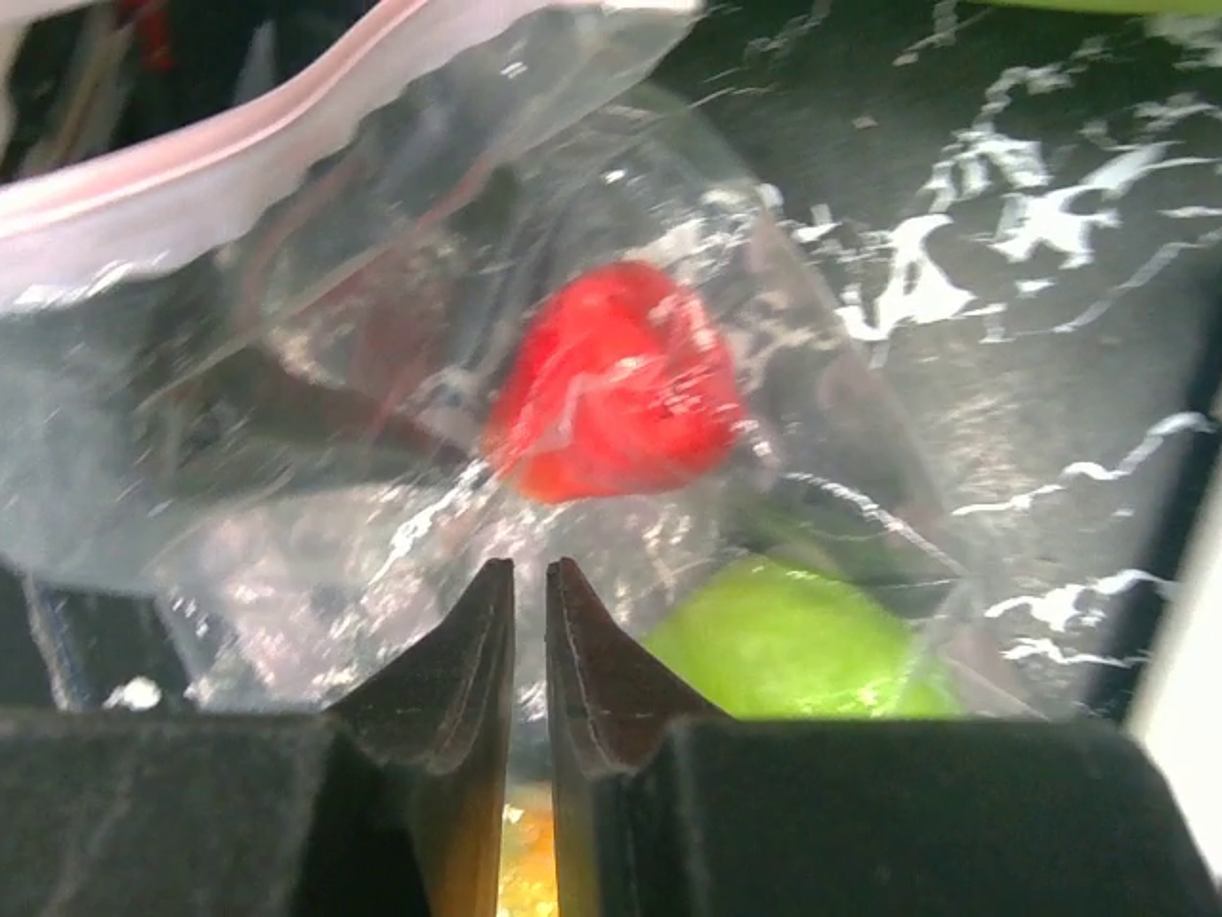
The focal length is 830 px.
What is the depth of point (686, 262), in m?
0.237
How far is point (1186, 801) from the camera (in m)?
0.184
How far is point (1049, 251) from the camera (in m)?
0.207
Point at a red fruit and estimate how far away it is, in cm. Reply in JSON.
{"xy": [617, 411], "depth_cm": 22.4}
